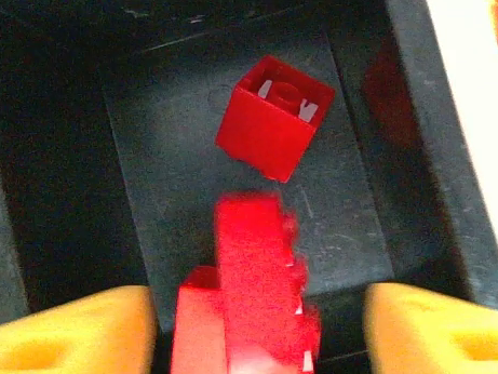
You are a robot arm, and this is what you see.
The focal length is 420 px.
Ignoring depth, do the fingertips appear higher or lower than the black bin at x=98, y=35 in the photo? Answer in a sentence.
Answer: In the photo, the fingertips appear lower than the black bin at x=98, y=35.
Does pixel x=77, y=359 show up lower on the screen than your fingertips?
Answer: Yes.
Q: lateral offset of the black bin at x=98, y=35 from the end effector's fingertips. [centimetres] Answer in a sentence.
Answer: With respect to the gripper tips, the lateral displacement of the black bin at x=98, y=35 is 5.8 centimetres left.
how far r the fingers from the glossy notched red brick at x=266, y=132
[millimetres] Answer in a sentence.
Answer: Measured from the fingertips, the glossy notched red brick at x=266, y=132 is 73 millimetres away.
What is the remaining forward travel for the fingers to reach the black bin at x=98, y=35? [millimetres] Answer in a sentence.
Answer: The black bin at x=98, y=35 lies ahead of the gripper tips, along the gripper axis, by 85 millimetres.
